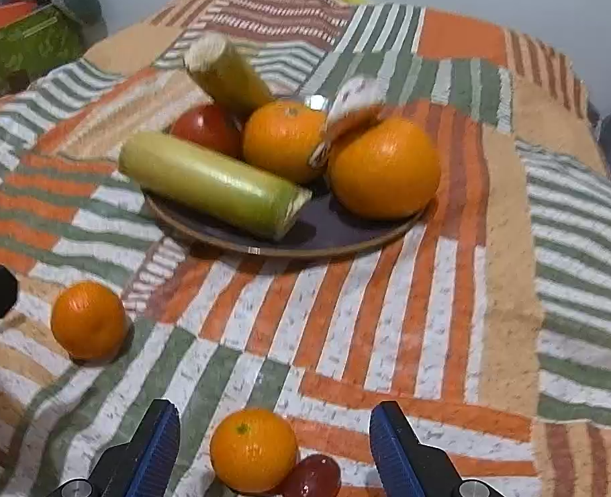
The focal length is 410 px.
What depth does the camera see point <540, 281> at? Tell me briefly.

Point <540, 281> sits about 22.3 cm away.

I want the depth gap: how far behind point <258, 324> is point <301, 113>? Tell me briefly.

My estimate is 5.7 cm.

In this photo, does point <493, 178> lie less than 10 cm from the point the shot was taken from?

no

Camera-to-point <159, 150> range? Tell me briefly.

Estimated at 22.3 cm.

